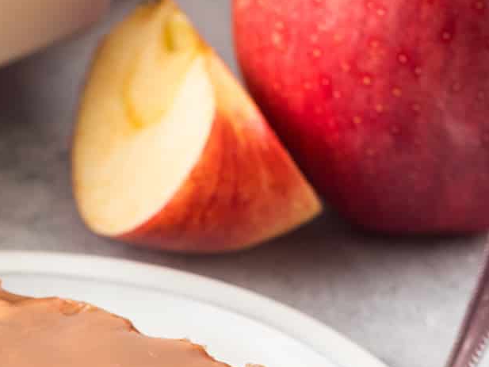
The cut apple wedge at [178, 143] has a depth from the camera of 48.6 cm.
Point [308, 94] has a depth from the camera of 48.9 cm.
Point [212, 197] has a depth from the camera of 48.0 cm.
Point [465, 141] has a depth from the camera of 48.0 cm.
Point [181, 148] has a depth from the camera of 48.5 cm.
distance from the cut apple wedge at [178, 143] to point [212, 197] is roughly 1.4 cm
